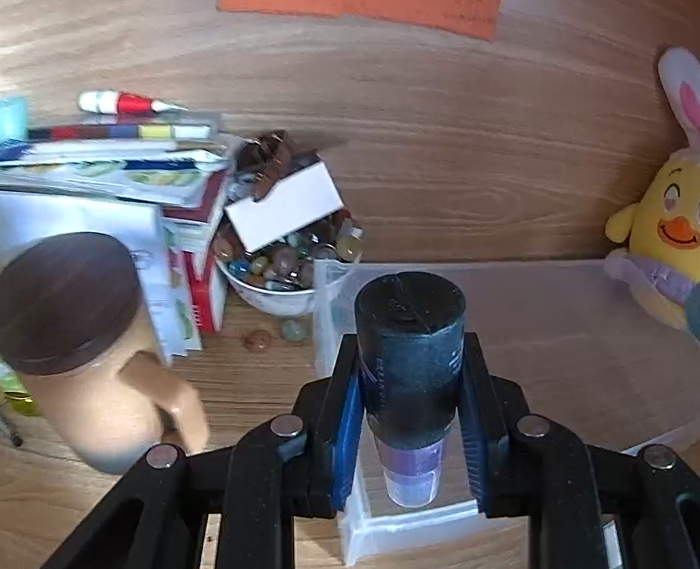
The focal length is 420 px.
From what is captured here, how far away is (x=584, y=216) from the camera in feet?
1.28

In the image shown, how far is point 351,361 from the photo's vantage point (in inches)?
4.32

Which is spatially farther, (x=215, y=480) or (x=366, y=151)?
(x=366, y=151)

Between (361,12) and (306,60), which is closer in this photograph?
(361,12)

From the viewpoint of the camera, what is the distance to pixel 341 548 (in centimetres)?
19.4

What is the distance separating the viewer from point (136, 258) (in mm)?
211

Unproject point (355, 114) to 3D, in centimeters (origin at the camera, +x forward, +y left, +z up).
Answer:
(30.4, -0.2, 13.1)

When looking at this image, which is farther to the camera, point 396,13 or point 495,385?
point 396,13

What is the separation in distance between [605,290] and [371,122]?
240mm

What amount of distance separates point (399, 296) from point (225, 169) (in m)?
0.20

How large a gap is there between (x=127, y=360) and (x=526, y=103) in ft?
1.12

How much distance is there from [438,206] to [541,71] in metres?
0.15

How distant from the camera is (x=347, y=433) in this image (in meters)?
0.08

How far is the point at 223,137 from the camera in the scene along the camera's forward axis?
0.26 m

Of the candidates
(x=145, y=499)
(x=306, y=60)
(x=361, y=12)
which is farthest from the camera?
(x=306, y=60)

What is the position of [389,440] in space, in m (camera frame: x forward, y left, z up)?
(0.109, -0.010, -0.043)

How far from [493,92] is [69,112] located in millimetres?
351

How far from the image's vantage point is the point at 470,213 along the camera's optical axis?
1.221 feet

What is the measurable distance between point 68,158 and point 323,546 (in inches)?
10.13

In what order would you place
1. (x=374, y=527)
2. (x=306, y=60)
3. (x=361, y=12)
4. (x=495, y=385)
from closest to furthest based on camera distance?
(x=495, y=385), (x=374, y=527), (x=361, y=12), (x=306, y=60)

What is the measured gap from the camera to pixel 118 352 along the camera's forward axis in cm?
16.0

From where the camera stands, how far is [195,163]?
0.710 feet

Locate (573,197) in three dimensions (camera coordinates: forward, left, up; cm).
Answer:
(37.4, -22.4, 8.6)
